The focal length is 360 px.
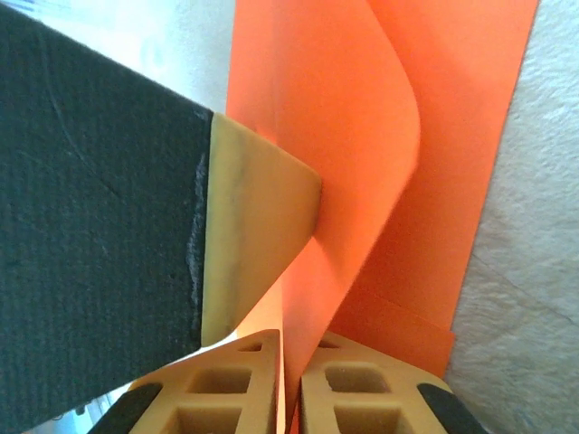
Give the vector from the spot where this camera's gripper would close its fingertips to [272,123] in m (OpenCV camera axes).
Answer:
(-0.005, -0.062, 0.018)

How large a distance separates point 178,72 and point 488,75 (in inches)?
5.33

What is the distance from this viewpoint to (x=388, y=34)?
8.1 centimetres

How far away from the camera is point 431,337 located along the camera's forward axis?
0.258 ft

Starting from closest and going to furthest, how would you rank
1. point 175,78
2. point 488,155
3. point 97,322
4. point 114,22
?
point 97,322, point 488,155, point 175,78, point 114,22

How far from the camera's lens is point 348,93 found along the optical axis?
0.08 metres

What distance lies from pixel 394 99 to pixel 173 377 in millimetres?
70

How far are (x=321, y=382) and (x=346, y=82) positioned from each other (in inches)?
2.54

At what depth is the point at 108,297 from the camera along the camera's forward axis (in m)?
0.05

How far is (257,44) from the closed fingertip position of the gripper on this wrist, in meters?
0.09

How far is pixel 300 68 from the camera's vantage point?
0.10 metres

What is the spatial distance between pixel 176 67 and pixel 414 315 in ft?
0.48

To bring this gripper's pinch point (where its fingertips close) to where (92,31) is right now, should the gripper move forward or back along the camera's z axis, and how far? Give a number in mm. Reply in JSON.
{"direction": "forward", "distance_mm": 169}

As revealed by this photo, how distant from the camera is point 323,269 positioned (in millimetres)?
79

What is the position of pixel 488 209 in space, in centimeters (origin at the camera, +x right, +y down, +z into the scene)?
(3.9, -0.1, 6.9)

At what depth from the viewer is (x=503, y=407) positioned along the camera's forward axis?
6.9 centimetres

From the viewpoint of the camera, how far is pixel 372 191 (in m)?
0.07

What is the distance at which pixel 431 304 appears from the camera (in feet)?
0.26

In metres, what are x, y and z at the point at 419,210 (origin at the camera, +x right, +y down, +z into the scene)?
(0.030, -0.001, 0.080)

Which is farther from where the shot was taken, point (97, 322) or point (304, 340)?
point (304, 340)

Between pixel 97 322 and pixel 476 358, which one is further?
pixel 476 358

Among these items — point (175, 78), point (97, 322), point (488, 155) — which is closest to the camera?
point (97, 322)

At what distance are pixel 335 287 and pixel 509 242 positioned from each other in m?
0.03

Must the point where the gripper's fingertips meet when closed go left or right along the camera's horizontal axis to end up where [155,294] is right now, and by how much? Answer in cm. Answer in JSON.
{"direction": "left", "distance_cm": 1.9}

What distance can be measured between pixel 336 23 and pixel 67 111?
0.229 feet

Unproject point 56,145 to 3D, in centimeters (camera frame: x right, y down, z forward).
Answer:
(-2.6, -0.8, 4.0)
